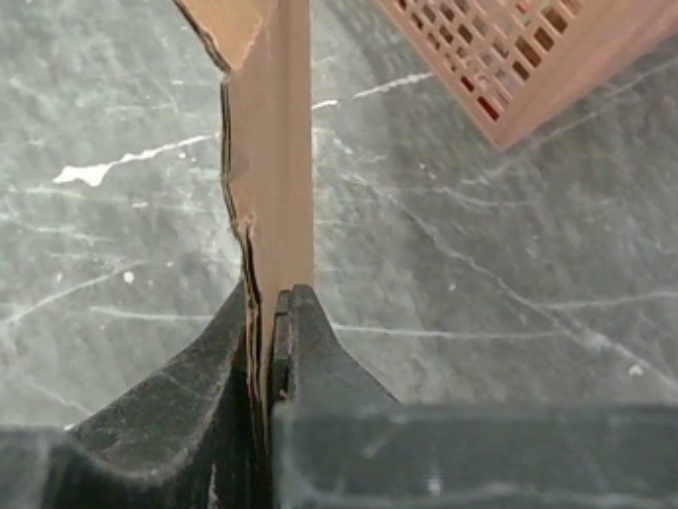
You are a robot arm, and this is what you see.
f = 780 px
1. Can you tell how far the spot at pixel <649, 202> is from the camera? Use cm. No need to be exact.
Looks like 60 cm.
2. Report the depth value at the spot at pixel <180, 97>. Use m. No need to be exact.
Somewhere near 0.57 m.
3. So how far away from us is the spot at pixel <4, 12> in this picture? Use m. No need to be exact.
Looks like 0.57 m.
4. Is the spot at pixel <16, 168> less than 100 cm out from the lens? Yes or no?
Yes
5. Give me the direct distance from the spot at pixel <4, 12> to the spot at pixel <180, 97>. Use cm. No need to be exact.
Best guess: 15 cm.
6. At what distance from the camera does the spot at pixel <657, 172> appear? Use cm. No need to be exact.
60 cm from the camera.
